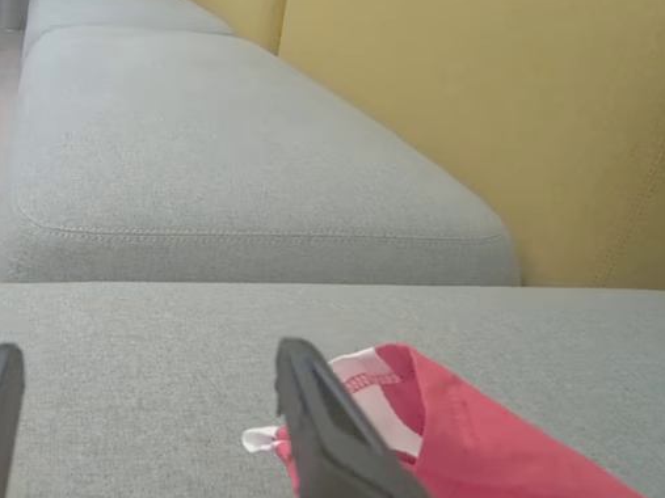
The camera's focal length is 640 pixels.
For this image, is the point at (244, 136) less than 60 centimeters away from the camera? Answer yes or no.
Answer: No.
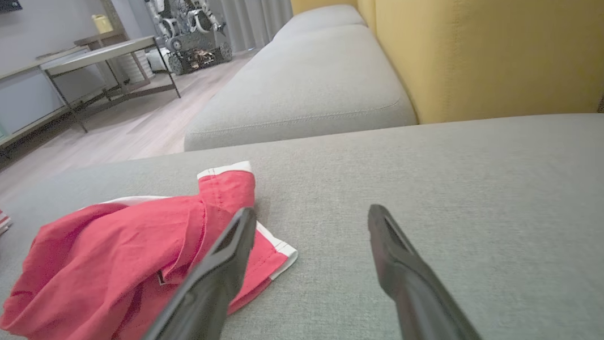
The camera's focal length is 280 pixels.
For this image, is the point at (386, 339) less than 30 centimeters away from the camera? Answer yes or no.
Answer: Yes.
